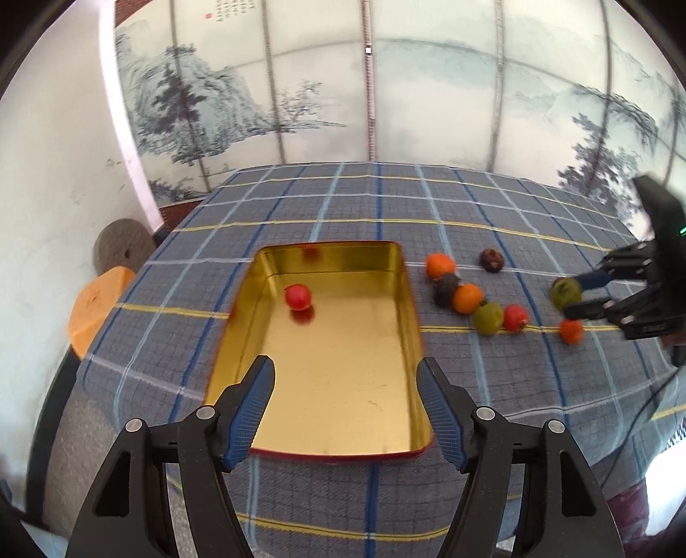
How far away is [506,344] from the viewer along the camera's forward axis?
0.251 m

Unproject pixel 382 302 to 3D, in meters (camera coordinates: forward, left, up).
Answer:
(0.308, -0.045, -0.014)

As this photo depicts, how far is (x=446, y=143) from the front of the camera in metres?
0.865

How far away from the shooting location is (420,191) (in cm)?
52.5

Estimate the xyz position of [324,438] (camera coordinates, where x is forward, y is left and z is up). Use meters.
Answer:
(0.203, 0.017, -0.128)

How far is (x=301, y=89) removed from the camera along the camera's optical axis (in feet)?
2.859

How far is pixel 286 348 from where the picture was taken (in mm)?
270

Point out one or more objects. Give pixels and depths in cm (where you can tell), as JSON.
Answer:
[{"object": "grey disc", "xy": [124, 249], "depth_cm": 116.4}, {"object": "painted folding screen", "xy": [369, 99], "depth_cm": 78.8}, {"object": "blue plaid cloth", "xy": [377, 206], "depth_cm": 47.7}, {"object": "orange stool", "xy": [94, 305]}, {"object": "cable", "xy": [634, 420]}]

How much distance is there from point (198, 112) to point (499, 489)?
5.127ft

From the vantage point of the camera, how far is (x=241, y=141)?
3.652ft

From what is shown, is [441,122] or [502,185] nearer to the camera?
[502,185]

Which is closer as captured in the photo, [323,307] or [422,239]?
[323,307]

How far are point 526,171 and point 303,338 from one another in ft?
3.655

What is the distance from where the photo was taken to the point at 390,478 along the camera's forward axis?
17.2 cm

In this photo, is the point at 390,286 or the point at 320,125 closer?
the point at 390,286

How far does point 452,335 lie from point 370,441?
0.143 metres

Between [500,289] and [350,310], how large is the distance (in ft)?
0.675

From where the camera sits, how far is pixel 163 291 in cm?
34.7
